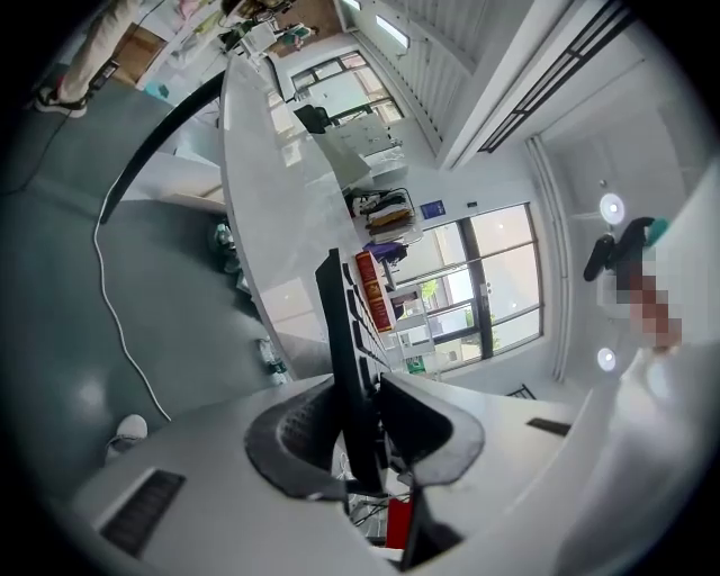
[INFO] depth reading for the spot at [505, 331]: 3.4 m
[INFO] 3D dist the spot at [275, 180] to the spot at [443, 239]: 3.7 m
[INFO] the spot at [306, 144] range from camera: 0.4 m
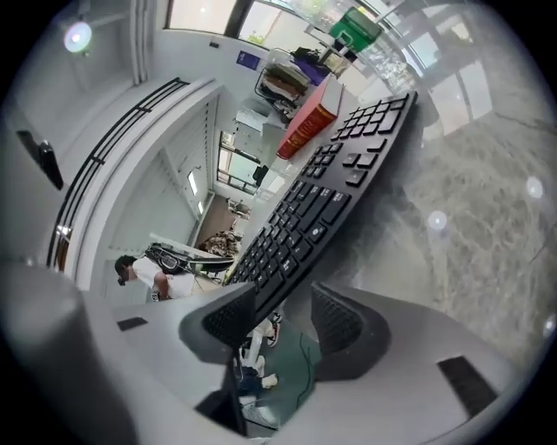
[INFO] depth reading for the spot at [167, 182]: 2.5 m
[INFO] 3D dist the spot at [256, 176] to the spot at [292, 174]: 2.7 m
[INFO] the spot at [292, 174] range from camera: 0.4 m
